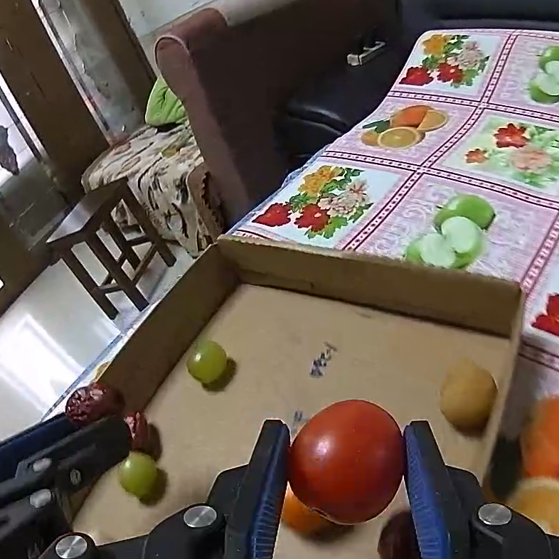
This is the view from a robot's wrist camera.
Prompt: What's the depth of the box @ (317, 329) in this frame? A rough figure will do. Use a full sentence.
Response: The distance between the camera and the box @ (317, 329) comes out to 10 in.

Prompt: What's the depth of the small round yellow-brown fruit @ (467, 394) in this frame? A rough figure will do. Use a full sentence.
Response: The distance between the camera and the small round yellow-brown fruit @ (467, 394) comes out to 7 in.

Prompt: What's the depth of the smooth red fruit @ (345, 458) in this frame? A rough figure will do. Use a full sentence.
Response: The distance between the camera and the smooth red fruit @ (345, 458) comes out to 4 in.

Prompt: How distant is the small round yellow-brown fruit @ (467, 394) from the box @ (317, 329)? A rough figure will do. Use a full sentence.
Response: Between the box @ (317, 329) and the small round yellow-brown fruit @ (467, 394), the distance is 4 in.

